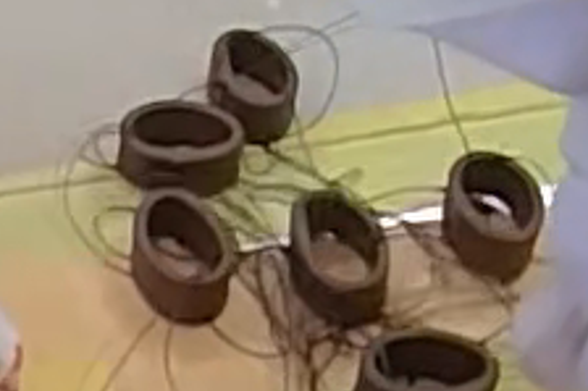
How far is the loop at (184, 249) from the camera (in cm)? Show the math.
Opposite edges: (183, 192), (184, 325)
True size ≈ 2.1 cm
Size in pixels = √((184 − 183)² + (325 − 192)²) = 133 px
Focal length ≈ 1510 px
Depth = focal length × true size / size in pixels = 1510 × 2.1 / 133 = 23.8 cm
